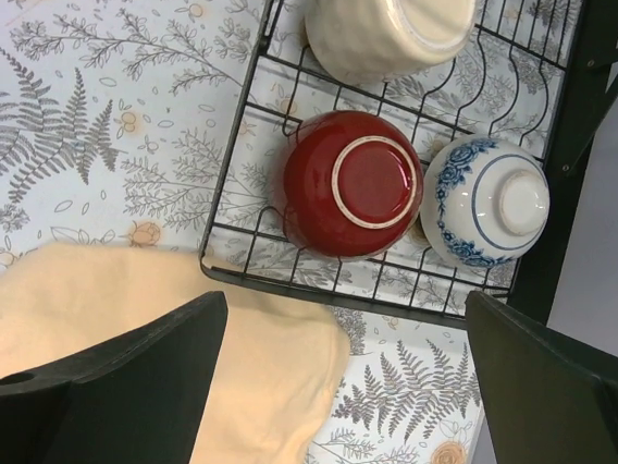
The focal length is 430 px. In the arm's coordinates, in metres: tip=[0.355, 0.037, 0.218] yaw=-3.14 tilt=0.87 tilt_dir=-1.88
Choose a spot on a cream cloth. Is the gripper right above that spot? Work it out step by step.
Cream cloth: pixel (69, 297)
Going straight down, the gripper lands at: (261, 254)
Offset right in the picture ≈ -0.128 m
Offset up in the picture ≈ -0.023 m
Picture right, in the arm's axes = (cos(yaw), sin(yaw)) = (cos(-3.14), sin(-3.14)) = (-1.000, -0.002)
Picture up, in the arm's axes = (-sin(yaw), cos(yaw)) = (0.002, -1.000)
Move = offset right × picture right + offset up × picture up = -0.128 × (-1.000, -0.002) + (-0.023) × (0.002, -1.000) = (0.128, 0.023) m
Goal = tip + move = (0.355, 0.037) + (0.128, 0.023) = (0.483, 0.060) m
Distance to move = √(0.128² + 0.023²) = 0.130 m
Lined up (within 0.02 m)? 0.130 ≥ 0.02, so no
